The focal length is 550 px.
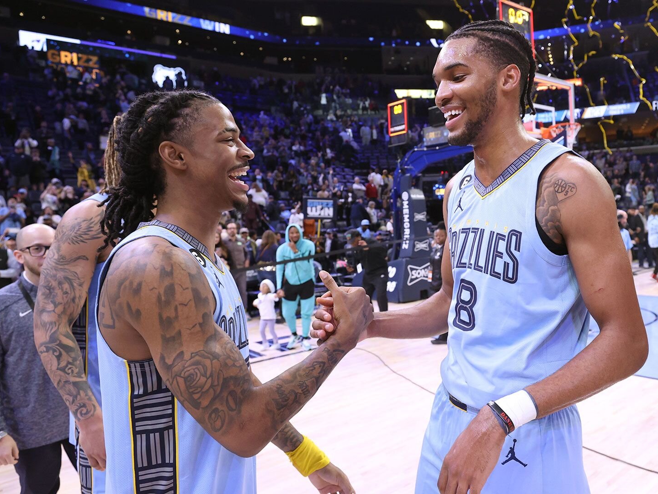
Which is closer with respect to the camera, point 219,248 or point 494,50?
point 494,50

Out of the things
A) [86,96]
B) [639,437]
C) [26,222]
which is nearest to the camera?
[639,437]

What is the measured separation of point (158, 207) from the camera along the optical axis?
5.28 ft

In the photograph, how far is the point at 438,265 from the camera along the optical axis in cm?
773

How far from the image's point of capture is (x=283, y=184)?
53.9ft

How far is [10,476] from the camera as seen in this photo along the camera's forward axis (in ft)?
13.2

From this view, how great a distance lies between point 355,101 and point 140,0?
9.45 m

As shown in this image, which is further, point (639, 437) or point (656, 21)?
point (656, 21)

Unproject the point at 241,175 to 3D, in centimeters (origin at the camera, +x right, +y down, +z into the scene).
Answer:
(-26, -21, 168)

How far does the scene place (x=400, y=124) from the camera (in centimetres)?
1113

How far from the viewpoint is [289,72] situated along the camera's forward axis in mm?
26911

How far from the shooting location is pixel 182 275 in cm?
134

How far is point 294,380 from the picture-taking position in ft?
4.55

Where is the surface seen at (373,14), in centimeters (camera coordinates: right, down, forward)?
(229, -1196, 2846)

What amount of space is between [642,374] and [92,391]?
527 cm

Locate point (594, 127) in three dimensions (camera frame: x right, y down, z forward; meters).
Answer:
(13.78, -6.21, 27.94)

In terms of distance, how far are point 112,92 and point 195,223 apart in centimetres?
1812

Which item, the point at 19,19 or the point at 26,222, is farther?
the point at 19,19

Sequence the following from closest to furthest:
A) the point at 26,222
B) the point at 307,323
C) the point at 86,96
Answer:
the point at 307,323, the point at 26,222, the point at 86,96

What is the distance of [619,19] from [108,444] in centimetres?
2864

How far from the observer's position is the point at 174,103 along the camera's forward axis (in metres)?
1.62

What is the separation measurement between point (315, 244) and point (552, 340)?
945 centimetres

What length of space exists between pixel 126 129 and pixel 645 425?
14.3 ft
